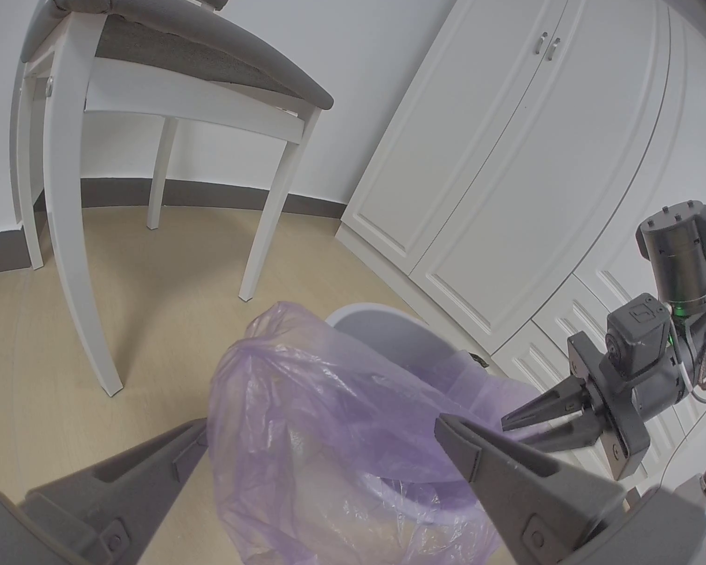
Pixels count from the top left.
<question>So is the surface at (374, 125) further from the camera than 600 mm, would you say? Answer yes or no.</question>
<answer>Yes</answer>
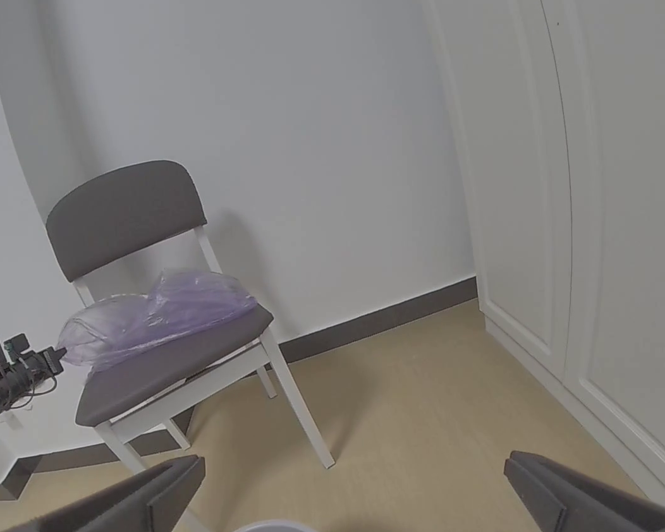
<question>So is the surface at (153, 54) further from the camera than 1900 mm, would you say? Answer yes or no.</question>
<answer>No</answer>
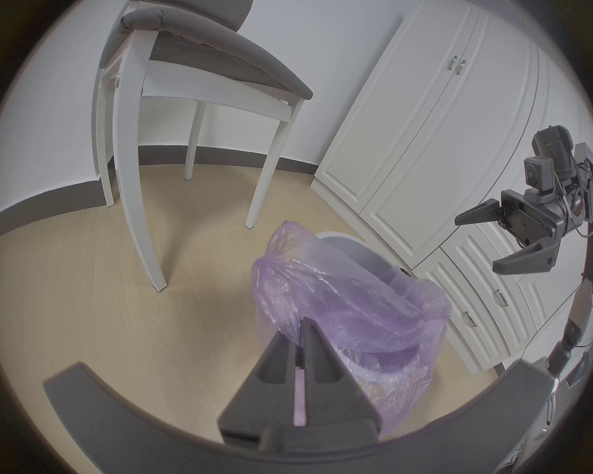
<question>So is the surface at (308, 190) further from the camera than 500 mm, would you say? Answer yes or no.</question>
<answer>Yes</answer>
